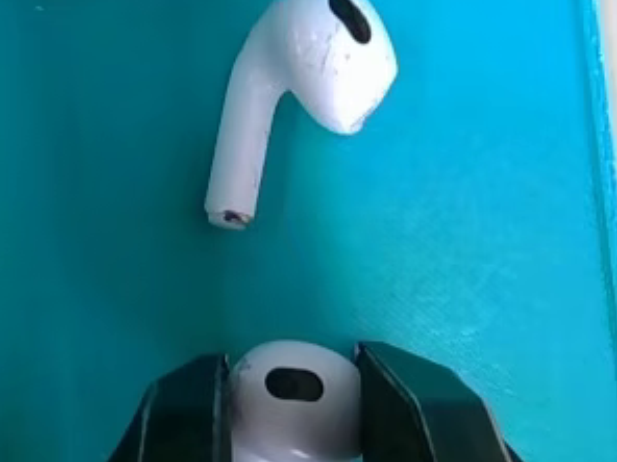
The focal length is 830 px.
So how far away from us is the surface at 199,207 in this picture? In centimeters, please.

10.8 cm

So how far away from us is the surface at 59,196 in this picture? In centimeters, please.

10.6 cm

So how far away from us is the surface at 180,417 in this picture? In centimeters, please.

7.6 cm

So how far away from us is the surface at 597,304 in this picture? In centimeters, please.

11.4 cm

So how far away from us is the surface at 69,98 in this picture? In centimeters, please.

10.7 cm

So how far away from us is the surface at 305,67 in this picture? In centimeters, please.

10.1 cm

